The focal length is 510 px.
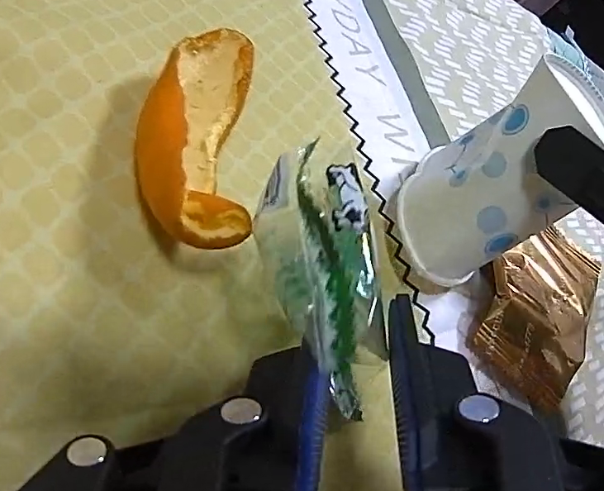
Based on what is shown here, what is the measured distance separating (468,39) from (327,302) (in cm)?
26.8

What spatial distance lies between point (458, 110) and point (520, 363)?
135 millimetres

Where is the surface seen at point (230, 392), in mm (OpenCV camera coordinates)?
(-17, 33, 112)

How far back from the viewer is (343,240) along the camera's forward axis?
0.344 feet

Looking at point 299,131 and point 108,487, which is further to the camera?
point 299,131

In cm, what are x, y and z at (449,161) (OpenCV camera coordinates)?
(4.8, -2.7, 15.8)

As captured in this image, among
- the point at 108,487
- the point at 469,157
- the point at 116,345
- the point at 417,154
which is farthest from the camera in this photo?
the point at 417,154

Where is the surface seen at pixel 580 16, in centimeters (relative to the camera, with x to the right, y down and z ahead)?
(97.0, -78.9, 146.2)

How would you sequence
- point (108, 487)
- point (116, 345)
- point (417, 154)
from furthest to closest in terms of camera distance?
point (417, 154) → point (116, 345) → point (108, 487)

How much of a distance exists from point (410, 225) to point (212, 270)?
72 millimetres

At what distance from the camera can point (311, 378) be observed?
0.091 m

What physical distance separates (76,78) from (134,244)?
0.164 feet

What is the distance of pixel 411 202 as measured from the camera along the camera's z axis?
0.547ft

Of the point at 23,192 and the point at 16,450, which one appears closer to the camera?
the point at 16,450

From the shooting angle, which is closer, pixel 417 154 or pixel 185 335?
pixel 185 335

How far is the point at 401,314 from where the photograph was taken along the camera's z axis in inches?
4.27

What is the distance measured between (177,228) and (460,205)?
8.7 cm

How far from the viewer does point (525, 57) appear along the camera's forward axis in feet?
1.175

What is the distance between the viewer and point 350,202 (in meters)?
0.107

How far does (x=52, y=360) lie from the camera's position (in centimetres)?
9.2

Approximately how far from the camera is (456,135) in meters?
0.229

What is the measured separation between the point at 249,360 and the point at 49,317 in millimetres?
47

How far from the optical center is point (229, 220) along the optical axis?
11.9 cm
